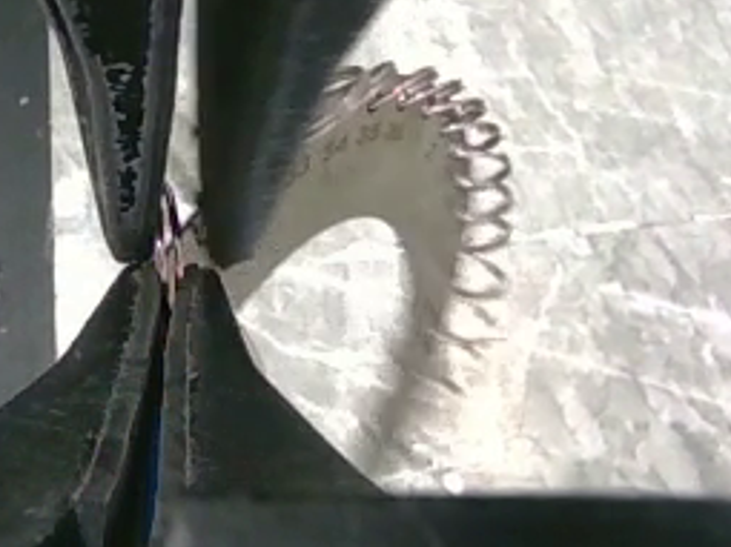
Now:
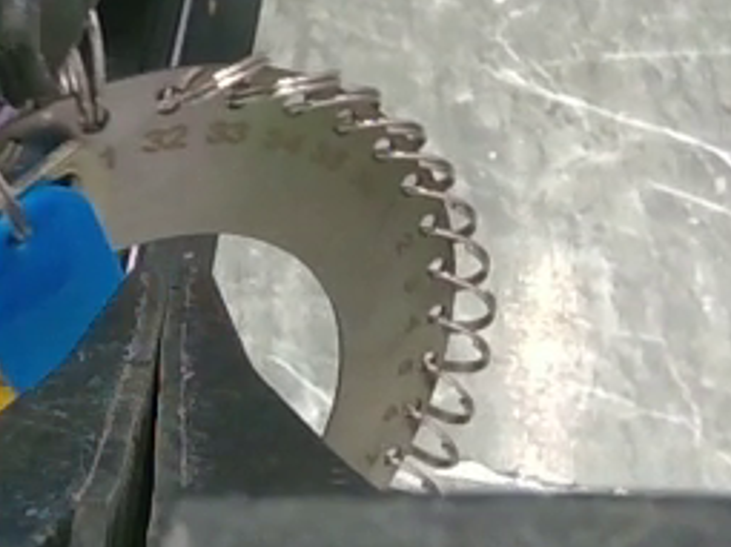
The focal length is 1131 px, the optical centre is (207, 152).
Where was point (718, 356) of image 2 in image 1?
[587, 76]
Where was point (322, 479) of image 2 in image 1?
on the gripper
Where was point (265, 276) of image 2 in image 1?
hidden
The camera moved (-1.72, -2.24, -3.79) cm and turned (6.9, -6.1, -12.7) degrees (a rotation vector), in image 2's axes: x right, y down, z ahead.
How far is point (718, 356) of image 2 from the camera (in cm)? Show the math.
In image 1: (587, 76)
Lens distortion: small
Corrected for the turn = (587, 76) rotated by (-6.9, 6.1, 12.7) degrees = (720, 314)
Disparity in y = 314 - 356 = -42 px
Pixels from centre = 314 - 152 = 162 px
Depth = (focal length * move down - pixels from centre * move ahead) / disparity = (1131 * (-2.24) - 162 * (-3.79)) / (-42) = (-2533.44 - (-613.98)) / (-42) = -1919.46 / (-42) = 45.7 cm
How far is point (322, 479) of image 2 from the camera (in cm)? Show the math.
In image 1: it moves with the camera, so can't triangulate
Estimated depth ≈ 8.1 cm
